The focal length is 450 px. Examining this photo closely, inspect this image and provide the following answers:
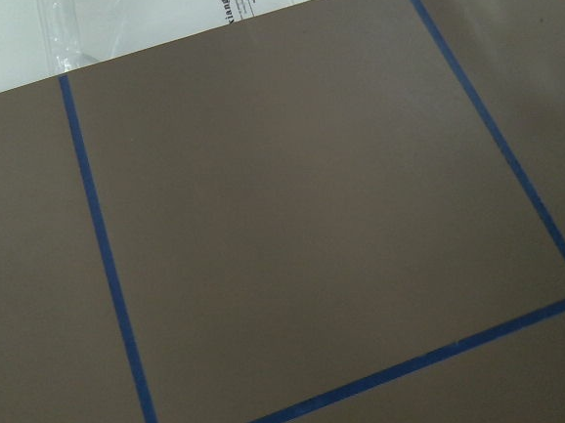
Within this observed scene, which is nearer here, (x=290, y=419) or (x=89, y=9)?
(x=290, y=419)

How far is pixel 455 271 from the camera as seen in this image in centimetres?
42.0

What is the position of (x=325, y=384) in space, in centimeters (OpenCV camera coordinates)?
(3.7, 14.7, 38.9)

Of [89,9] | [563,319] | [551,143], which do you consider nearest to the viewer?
[563,319]

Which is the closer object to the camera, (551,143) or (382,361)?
(382,361)

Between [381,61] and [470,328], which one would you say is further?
[381,61]

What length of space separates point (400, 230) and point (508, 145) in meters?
0.147

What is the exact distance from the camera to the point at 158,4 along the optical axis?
64.0 cm

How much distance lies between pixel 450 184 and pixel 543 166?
9.6 centimetres

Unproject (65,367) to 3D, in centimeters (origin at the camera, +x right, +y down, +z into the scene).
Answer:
(-18.9, 13.6, 39.2)

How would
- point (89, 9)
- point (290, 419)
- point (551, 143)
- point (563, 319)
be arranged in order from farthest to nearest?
point (89, 9), point (551, 143), point (563, 319), point (290, 419)

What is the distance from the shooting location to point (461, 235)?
0.430m

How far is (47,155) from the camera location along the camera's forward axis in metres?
0.457

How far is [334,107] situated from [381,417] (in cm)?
29.6

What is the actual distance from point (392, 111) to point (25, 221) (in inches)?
15.02

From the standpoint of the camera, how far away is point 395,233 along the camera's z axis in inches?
16.97

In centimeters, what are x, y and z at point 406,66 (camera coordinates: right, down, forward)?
(13.3, -15.6, 49.1)

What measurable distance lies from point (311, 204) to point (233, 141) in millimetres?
104

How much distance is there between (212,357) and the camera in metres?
0.395

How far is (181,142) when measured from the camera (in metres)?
0.462

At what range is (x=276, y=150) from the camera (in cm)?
45.9

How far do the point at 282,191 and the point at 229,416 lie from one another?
0.206m

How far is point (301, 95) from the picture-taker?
480mm
